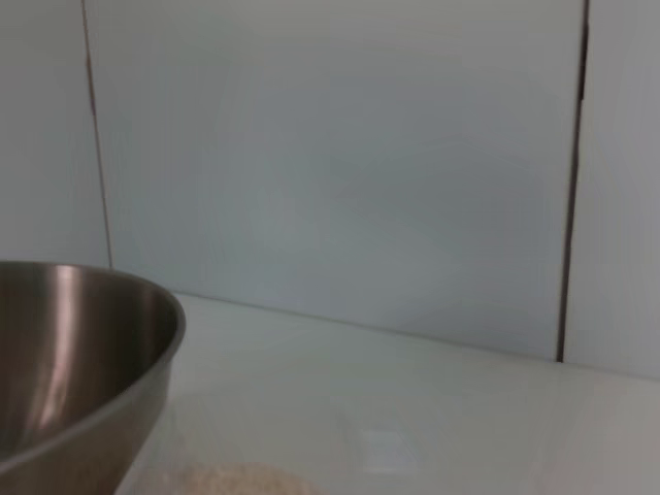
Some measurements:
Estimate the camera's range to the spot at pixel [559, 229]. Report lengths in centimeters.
Approximately 38.9 cm.
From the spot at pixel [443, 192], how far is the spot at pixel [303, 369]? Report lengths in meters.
roughly 0.149 m
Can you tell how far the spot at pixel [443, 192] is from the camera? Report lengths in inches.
Around 16.5 in.
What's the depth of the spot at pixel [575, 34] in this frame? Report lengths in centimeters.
Maybe 36.0 cm.
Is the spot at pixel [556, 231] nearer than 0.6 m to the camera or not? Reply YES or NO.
YES
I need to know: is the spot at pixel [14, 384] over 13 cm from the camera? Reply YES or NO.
YES
